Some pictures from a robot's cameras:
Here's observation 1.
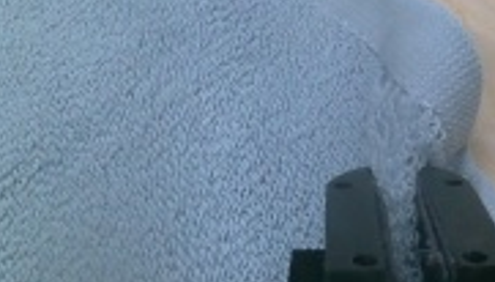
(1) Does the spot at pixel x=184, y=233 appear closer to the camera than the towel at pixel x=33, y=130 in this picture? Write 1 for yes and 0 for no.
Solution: 1
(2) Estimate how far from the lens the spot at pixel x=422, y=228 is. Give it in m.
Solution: 0.087 meters
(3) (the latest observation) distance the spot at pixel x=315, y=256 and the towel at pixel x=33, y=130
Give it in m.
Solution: 0.098 meters
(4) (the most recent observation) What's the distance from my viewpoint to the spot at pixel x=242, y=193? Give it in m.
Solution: 0.123 meters
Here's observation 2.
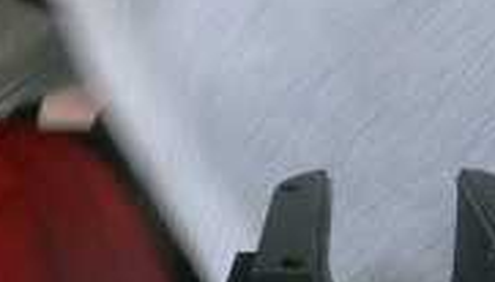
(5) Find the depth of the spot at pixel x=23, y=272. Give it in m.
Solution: 0.239 meters
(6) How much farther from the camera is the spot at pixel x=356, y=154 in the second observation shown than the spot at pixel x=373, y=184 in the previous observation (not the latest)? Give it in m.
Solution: 0.091 meters
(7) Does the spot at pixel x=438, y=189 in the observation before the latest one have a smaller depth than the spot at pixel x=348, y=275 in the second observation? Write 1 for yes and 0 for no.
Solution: 1
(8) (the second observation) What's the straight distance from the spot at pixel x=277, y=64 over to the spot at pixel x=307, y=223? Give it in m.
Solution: 0.131 meters
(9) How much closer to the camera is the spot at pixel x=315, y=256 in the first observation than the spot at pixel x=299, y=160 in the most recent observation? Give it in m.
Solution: 0.110 meters
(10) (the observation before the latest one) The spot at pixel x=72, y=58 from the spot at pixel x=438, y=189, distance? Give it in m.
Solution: 0.119 meters
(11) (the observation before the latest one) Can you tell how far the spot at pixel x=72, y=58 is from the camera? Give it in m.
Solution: 0.175 meters
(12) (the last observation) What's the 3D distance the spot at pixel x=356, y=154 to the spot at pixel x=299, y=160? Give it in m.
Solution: 0.019 meters
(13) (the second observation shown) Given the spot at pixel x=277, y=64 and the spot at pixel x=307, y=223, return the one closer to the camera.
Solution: The spot at pixel x=307, y=223
